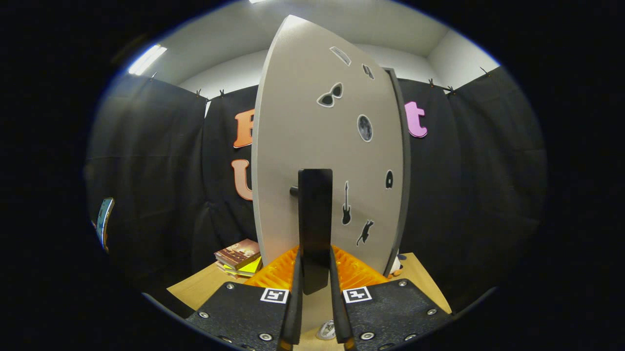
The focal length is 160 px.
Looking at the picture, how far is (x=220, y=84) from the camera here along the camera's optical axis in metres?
1.018

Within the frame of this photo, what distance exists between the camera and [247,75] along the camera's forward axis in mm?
1003

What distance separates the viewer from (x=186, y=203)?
0.812 metres

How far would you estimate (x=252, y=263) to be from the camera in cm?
61.8

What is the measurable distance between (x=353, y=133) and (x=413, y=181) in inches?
33.71

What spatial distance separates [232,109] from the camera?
3.020 feet

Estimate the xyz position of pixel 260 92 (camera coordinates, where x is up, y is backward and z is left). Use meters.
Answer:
(0.092, -0.116, 0.051)

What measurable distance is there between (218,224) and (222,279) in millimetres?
522

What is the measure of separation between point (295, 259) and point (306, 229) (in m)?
0.032

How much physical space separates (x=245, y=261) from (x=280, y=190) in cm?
68.4

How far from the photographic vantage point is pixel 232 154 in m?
0.914

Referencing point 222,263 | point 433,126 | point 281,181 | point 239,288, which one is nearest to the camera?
point 239,288

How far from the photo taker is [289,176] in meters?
0.133

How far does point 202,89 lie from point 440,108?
2.107 metres

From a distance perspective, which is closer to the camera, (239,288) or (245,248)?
(239,288)

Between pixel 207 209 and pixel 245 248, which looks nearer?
pixel 245 248

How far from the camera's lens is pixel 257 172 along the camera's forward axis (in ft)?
0.379

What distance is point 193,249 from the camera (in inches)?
30.13

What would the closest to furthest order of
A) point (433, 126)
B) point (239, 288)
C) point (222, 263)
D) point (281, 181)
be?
point (239, 288)
point (281, 181)
point (222, 263)
point (433, 126)

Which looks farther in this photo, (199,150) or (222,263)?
(199,150)

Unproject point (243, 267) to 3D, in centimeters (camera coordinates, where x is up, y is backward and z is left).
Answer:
(-44.6, -57.2, 33.2)

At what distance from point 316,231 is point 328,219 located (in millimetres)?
15

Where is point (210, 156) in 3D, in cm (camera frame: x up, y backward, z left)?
(20.9, -94.6, 76.1)
